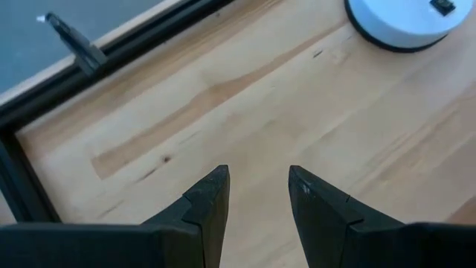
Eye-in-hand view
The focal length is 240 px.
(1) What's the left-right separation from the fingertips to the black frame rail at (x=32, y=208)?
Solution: Left 20.0 cm.
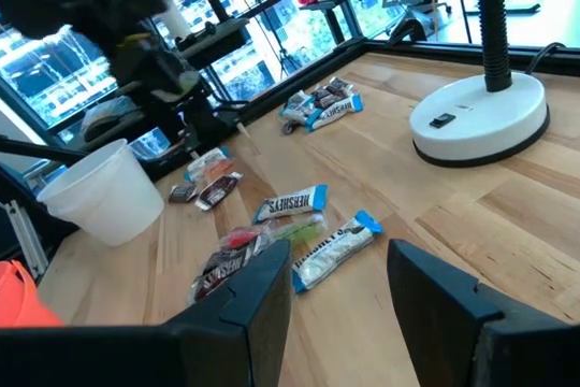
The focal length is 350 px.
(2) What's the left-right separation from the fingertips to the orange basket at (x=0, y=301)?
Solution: Left 25.8 cm.
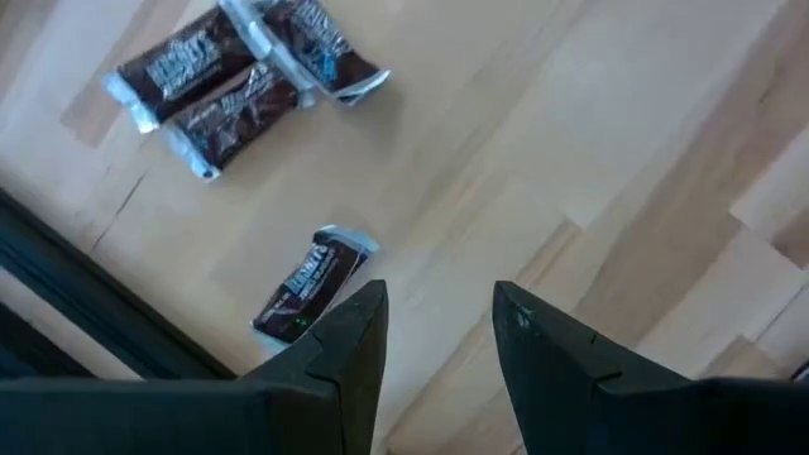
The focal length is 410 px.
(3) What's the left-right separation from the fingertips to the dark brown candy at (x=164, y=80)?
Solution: Left 12.8 cm.
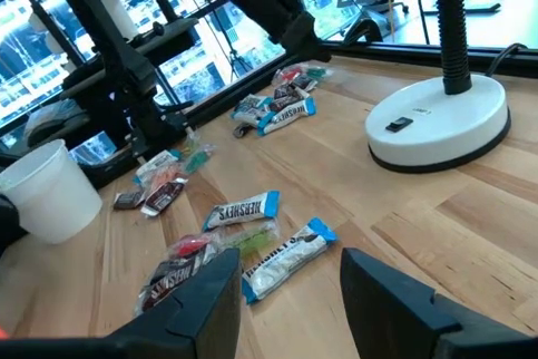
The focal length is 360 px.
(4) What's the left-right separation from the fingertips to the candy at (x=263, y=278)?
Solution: Left 0.9 cm.
